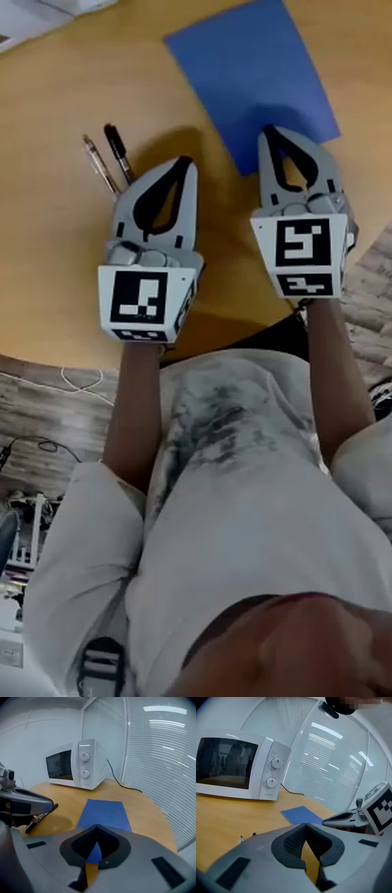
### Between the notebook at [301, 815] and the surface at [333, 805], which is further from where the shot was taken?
The surface at [333, 805], it's more distant.

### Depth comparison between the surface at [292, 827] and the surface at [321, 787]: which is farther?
Probably the surface at [321, 787].

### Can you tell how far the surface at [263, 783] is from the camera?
Estimated at 227 mm.

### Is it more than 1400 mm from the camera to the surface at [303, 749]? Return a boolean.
False

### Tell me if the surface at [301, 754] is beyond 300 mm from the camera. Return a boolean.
True

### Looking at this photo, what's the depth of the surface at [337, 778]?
616 mm from the camera.

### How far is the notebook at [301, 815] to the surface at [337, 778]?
Just about 703 mm.

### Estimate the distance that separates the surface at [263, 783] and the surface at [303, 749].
roughly 646 mm

